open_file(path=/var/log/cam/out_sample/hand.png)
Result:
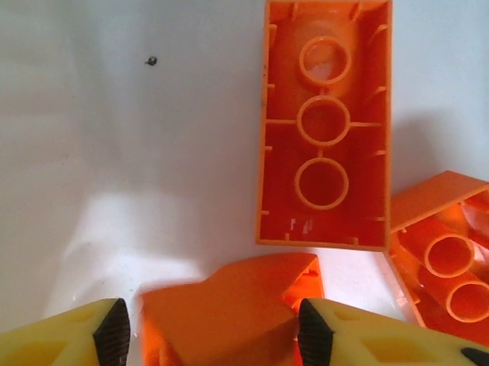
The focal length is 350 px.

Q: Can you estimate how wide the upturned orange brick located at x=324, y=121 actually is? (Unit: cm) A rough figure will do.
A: For the upturned orange brick located at x=324, y=121, the width is 3 cm.
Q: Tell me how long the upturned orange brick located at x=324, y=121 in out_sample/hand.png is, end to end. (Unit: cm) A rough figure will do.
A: The longest visible dimension of the upturned orange brick located at x=324, y=121 in out_sample/hand.png is 6 cm.
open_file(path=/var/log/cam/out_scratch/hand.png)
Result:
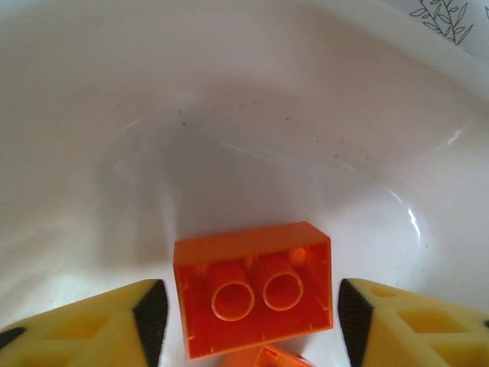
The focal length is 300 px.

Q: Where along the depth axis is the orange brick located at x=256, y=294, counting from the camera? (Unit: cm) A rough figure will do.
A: The orange brick located at x=256, y=294 has a depth from the camera of 9 cm.
